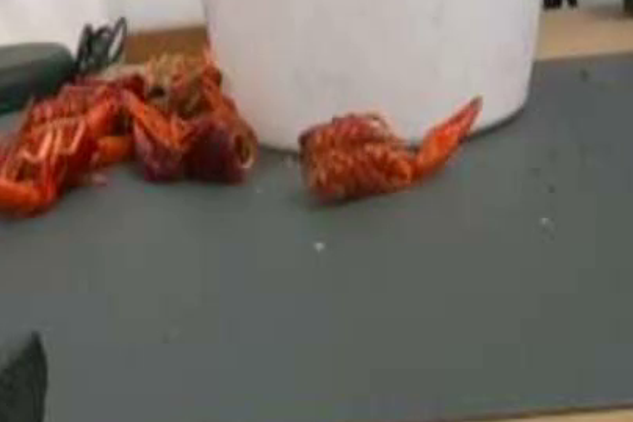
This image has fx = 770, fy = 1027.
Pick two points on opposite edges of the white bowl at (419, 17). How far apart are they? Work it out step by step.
Physical size ≈ 18.3 cm
Edge pixels: (210, 39), (541, 5)
Apparent size = sqrt((541 - 210)^2 + (39 - 5)^2) = 333 px
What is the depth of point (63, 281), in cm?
30.3
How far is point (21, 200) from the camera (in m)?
0.365
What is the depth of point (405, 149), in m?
0.360
